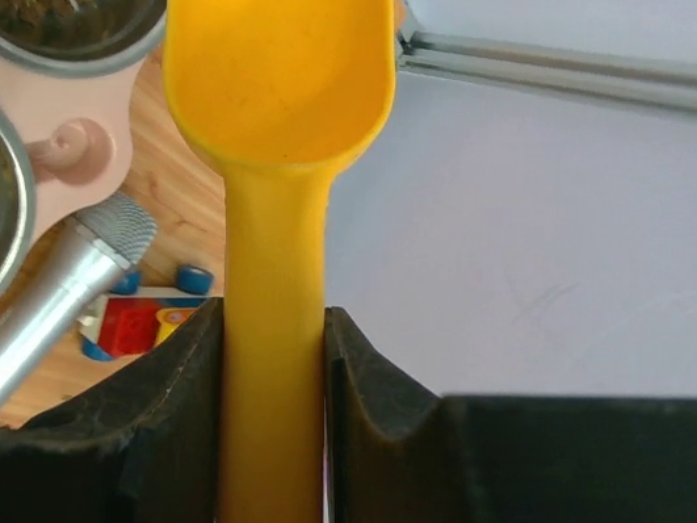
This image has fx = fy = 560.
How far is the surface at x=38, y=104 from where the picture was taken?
243 millimetres
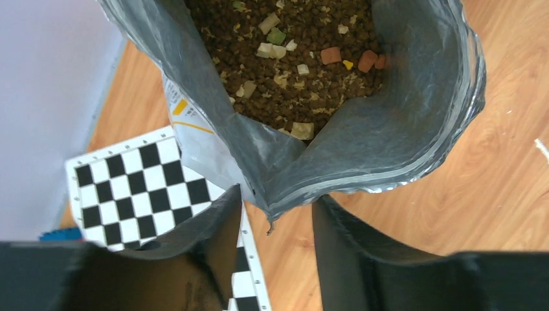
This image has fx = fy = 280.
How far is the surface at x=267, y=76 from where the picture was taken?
258 millimetres
